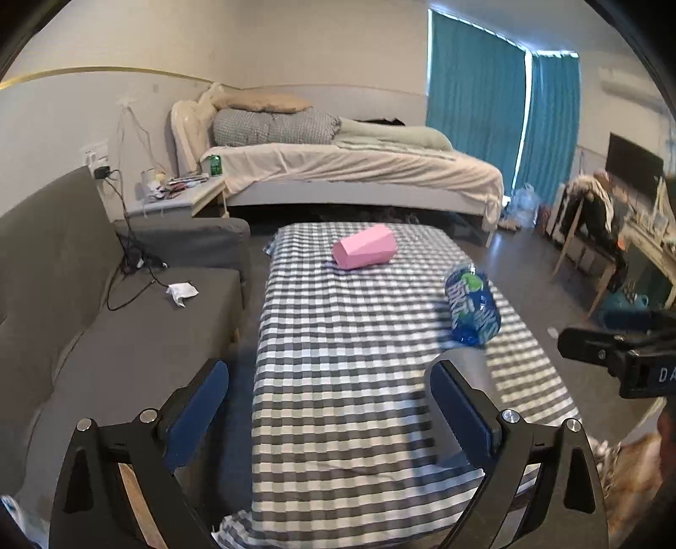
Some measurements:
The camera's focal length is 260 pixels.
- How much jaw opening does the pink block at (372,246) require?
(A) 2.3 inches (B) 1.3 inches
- (A) 2.3 inches
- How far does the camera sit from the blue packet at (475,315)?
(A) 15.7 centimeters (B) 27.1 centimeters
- (B) 27.1 centimeters
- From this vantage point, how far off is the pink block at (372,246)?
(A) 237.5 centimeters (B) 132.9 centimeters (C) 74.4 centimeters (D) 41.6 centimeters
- (D) 41.6 centimeters
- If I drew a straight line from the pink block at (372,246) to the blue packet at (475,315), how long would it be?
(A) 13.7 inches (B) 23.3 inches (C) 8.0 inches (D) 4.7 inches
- (C) 8.0 inches
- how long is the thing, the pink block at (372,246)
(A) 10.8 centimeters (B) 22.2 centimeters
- (A) 10.8 centimeters
